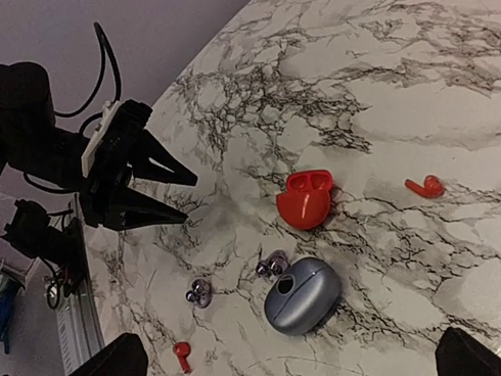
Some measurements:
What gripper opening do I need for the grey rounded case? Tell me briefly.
About 6 centimeters.
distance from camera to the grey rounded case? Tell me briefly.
Roughly 24 centimeters.
